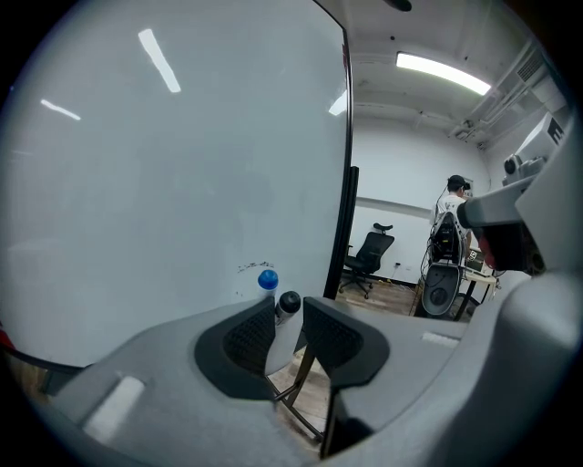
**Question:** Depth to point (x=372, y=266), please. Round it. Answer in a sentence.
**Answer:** The camera sees point (x=372, y=266) at a depth of 185 centimetres.

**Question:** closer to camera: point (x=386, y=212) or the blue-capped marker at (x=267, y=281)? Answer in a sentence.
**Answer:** Depth-wise, of point (x=386, y=212) and the blue-capped marker at (x=267, y=281), the nearer is the blue-capped marker at (x=267, y=281).

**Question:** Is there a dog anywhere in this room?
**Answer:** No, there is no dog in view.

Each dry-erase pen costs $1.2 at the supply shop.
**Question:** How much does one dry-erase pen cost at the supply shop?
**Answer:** $1.2

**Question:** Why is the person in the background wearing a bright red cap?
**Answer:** The person's cap is actually dark, not bright red.

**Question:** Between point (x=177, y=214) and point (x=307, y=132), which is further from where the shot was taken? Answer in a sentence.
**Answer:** Out of point (x=307, y=132) and point (x=177, y=214), the one further from the camera is point (x=307, y=132).

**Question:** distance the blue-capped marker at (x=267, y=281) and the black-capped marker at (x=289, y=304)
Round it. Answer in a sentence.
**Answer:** Taking depth into account, the blue-capped marker at (x=267, y=281) and the black-capped marker at (x=289, y=304) are 3 centimetres apart.

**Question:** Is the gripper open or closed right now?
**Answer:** Partly open

